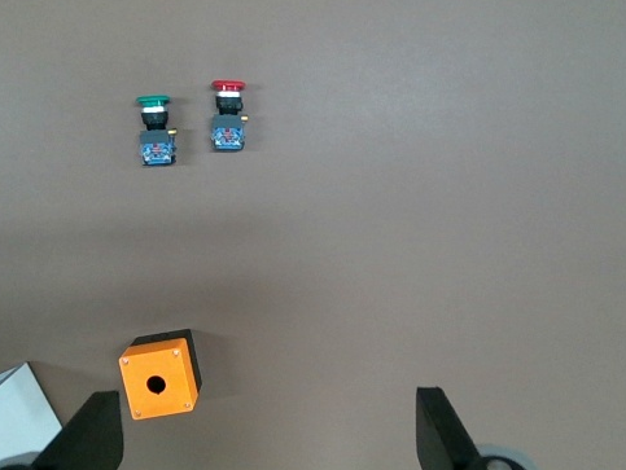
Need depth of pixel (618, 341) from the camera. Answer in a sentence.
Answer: Pixel (618, 341) has a depth from the camera of 65.7cm.
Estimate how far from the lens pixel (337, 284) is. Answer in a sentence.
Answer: The distance from the camera to pixel (337, 284) is 63.0cm.
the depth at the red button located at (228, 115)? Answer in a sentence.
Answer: The distance from the camera to the red button located at (228, 115) comes out to 56.3cm.
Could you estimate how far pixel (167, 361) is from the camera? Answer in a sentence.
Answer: Pixel (167, 361) appears at a camera distance of 57.4cm.
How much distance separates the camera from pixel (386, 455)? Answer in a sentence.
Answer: The depth of pixel (386, 455) is 67.5cm.
